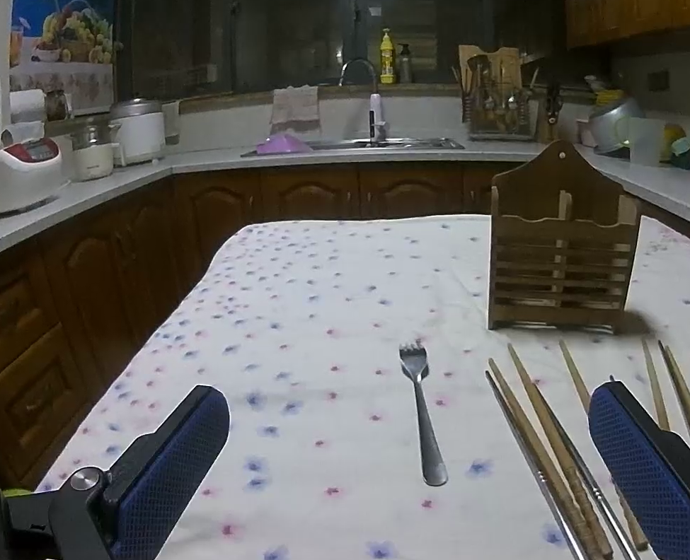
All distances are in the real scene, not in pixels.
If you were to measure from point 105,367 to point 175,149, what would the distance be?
4.200 ft

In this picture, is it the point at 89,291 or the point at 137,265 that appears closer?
the point at 89,291

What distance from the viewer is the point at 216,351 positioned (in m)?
0.41

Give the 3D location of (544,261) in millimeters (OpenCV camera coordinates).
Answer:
(185, -17, 379)

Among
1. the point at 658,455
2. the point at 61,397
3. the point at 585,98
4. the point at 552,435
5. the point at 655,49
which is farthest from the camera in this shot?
the point at 585,98

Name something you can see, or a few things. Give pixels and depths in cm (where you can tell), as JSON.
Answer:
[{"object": "sink", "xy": [369, 143]}, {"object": "larger fork", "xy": [424, 413], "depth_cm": 31.0}]

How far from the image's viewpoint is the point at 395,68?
1.81 meters

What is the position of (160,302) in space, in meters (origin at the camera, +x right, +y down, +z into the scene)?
(-0.667, 0.083, 1.476)

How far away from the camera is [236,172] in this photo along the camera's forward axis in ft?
4.88

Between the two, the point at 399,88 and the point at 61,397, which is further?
the point at 399,88

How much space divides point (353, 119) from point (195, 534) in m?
1.89

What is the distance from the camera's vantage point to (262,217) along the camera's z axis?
5.064 feet

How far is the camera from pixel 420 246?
2.134 ft

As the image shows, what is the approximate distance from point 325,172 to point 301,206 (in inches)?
5.73

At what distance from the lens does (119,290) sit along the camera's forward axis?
4.034 ft

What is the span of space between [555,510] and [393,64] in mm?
1929

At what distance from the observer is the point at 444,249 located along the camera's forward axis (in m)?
0.63

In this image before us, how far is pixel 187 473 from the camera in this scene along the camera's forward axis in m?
0.09
